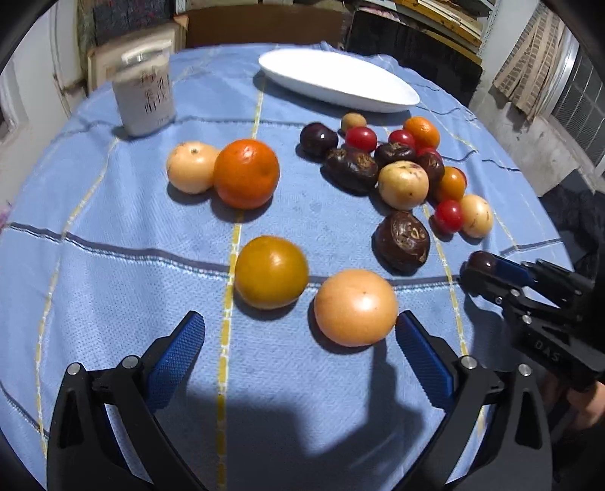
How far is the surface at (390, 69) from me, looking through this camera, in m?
0.424 metres
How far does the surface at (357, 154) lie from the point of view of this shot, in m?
0.173 metres
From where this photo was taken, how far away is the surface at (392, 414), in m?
0.100 metres
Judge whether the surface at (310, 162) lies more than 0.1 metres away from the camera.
Yep
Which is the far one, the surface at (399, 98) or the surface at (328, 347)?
The surface at (399, 98)
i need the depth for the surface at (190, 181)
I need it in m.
0.138 metres
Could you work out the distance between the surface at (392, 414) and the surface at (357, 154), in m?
0.187 metres
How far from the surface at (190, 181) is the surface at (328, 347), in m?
0.134 metres
